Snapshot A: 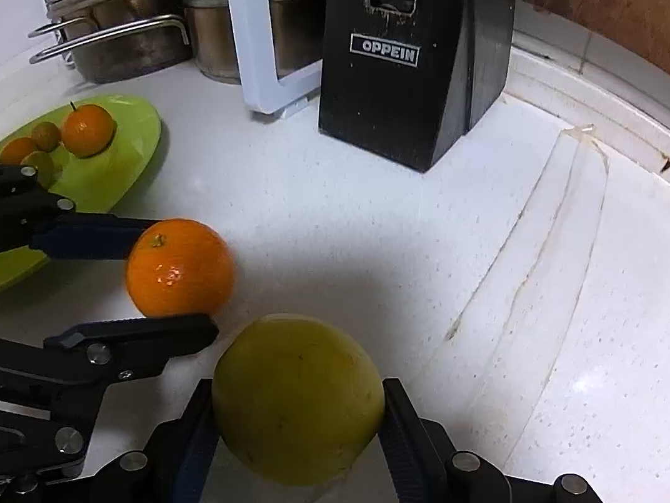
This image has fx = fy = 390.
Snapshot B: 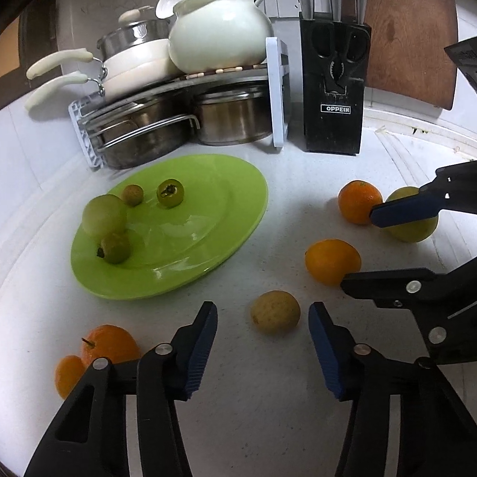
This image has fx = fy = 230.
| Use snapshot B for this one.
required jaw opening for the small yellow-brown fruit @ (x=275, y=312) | 2.8 cm |
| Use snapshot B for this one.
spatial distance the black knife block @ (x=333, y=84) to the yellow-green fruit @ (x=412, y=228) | 21.4 cm |
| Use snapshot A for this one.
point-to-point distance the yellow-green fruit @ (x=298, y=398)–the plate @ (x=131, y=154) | 20.4 cm |
